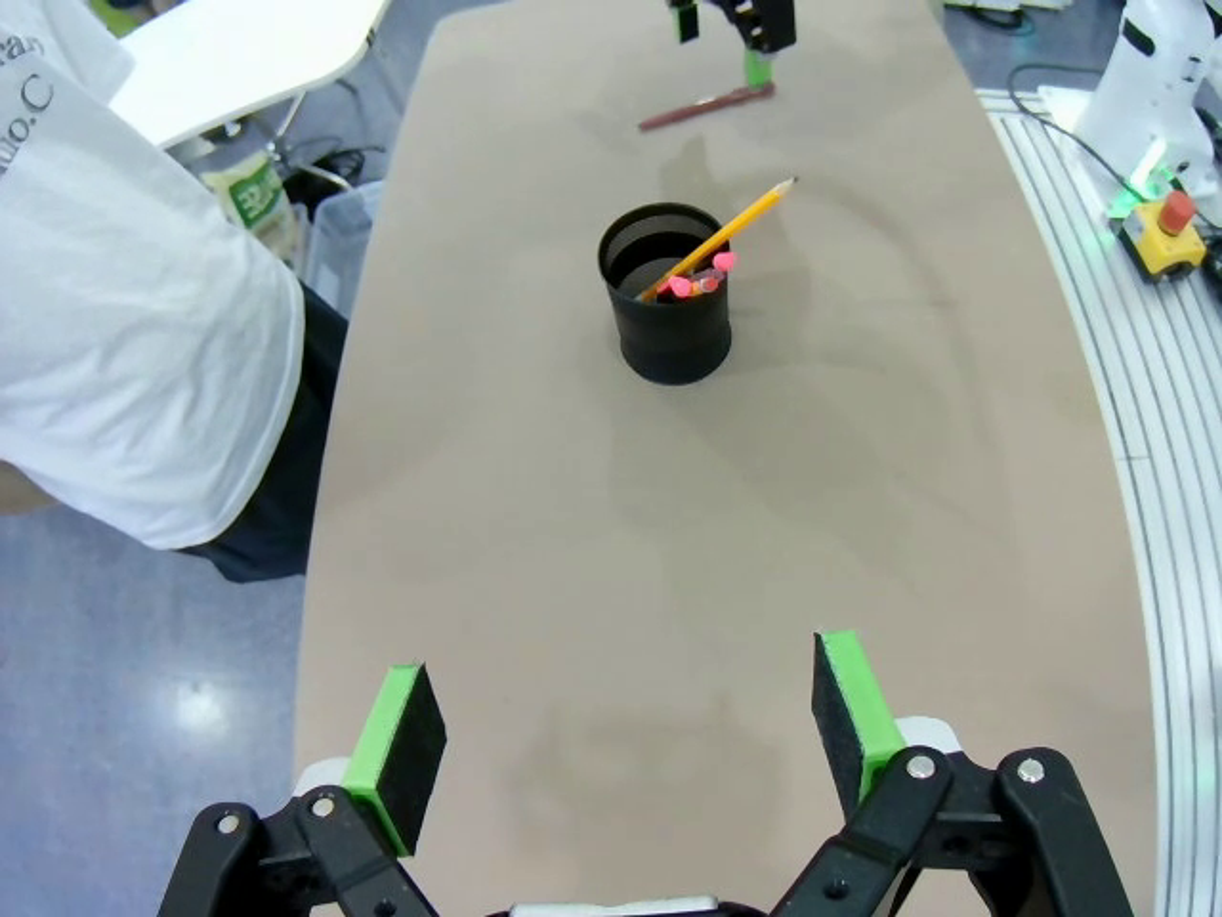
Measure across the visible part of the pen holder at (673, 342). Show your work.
Physical size ≈ 12.6 cm
Edge pixels: (652, 204), (683, 383)
Size in pixels = √((683 − 652)² + (383 − 204)²) = 182 px
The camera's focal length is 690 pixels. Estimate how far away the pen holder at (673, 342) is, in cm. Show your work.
Depth = focal length × physical size / size in pixels = 690 × 12.6 / 182 = 47.8 cm
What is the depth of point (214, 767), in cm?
142.2
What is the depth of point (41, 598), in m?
1.71
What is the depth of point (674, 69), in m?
0.62
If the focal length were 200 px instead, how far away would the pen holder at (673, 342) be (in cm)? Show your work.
Depth = focal length × physical size / size in pixels = 200 × 12.6 / 182 = 13.8 cm
